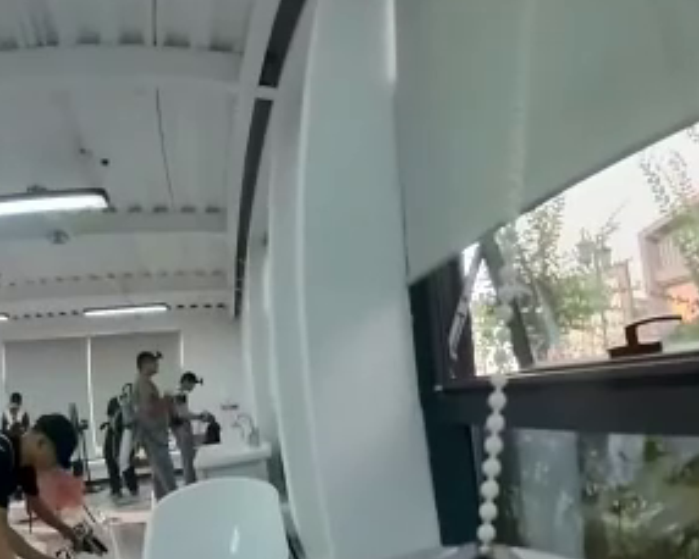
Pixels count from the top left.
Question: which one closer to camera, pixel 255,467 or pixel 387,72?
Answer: That would be pixel 387,72.

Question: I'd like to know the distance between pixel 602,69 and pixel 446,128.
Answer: It comes to 36.8 cm.

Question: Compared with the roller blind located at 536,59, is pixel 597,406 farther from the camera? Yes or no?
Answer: No

